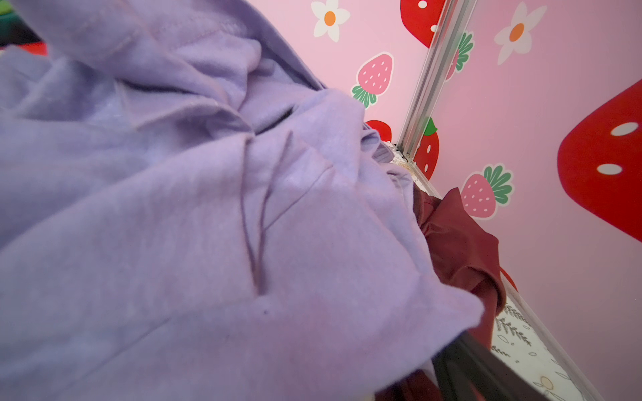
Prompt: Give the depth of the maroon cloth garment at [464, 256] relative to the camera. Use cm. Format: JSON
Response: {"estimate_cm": 19.9}

